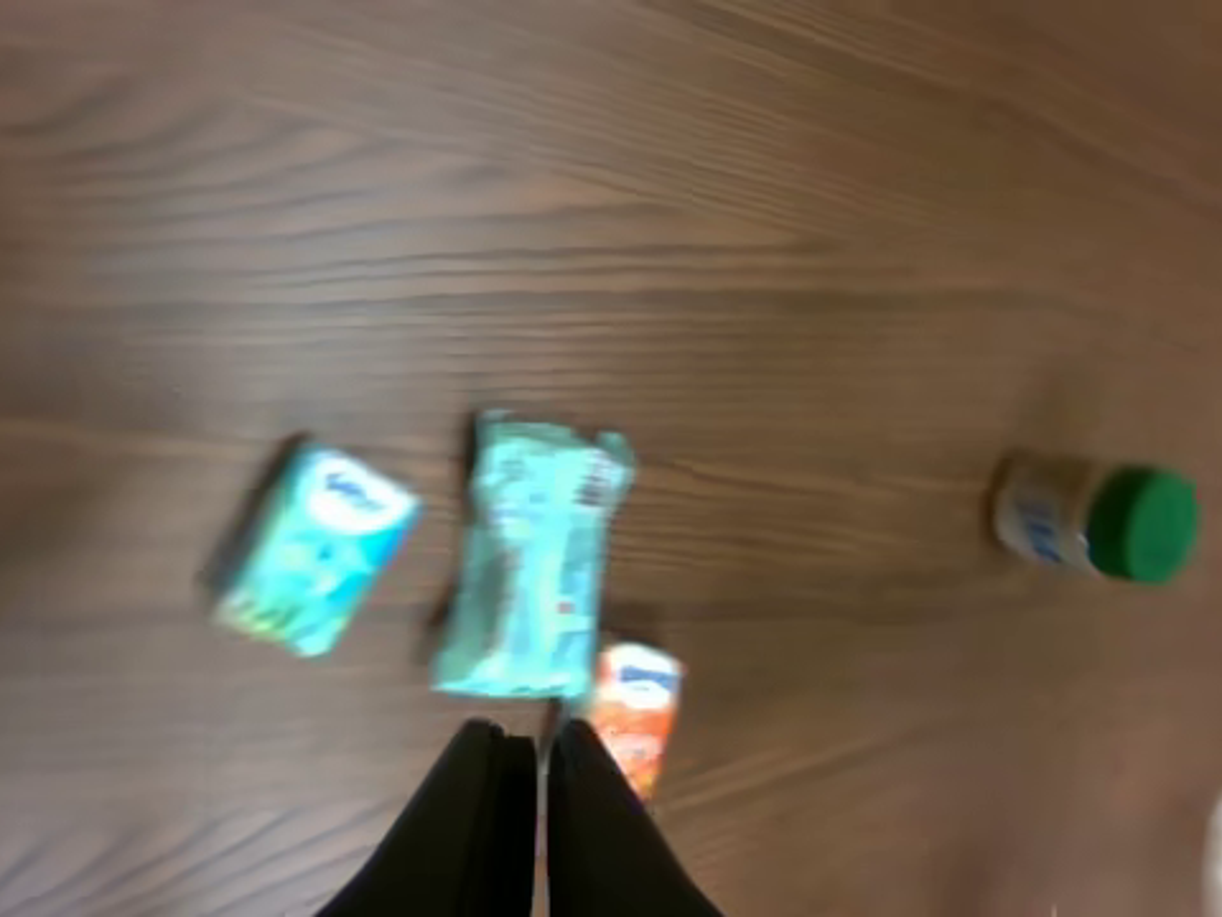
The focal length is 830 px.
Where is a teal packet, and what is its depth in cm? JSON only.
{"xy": [548, 475], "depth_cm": 35.5}
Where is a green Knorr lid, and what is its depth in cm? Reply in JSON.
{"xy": [1144, 510], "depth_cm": 44.8}
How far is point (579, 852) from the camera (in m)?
0.064
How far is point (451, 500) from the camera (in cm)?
36.4
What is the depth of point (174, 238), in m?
0.301
